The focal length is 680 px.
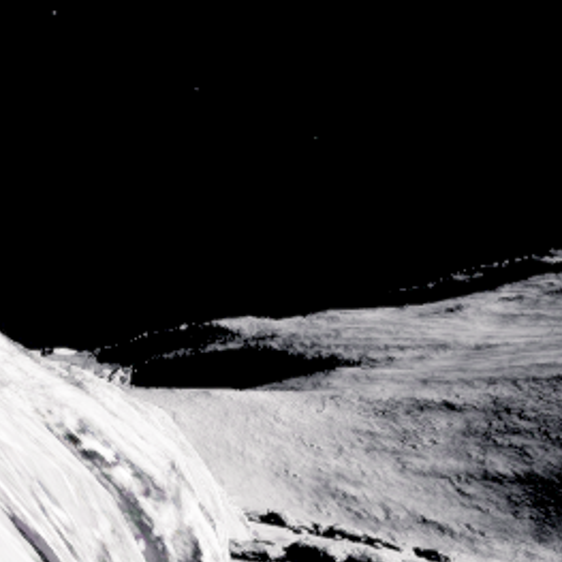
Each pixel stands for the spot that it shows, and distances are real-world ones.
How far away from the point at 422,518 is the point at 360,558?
56.4 meters

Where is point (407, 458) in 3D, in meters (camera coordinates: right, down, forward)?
(13.67, 20.10, 81.82)

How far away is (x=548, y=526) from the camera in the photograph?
63935mm

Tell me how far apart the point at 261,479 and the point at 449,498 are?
18.3 metres

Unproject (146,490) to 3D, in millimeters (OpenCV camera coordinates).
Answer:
(-961, 1442, 4740)

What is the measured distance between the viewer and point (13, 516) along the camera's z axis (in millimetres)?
2138

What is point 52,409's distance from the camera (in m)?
4.65

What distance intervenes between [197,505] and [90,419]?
1.19m

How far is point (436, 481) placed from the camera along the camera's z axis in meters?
74.6

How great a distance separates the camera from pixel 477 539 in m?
62.3

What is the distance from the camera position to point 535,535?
62805 mm

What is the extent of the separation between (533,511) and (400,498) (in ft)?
38.4

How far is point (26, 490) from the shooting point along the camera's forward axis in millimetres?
2509

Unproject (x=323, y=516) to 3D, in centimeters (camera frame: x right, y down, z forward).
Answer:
(332, 2120, 6436)

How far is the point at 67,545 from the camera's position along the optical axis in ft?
8.35

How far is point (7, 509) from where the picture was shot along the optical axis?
2.13m
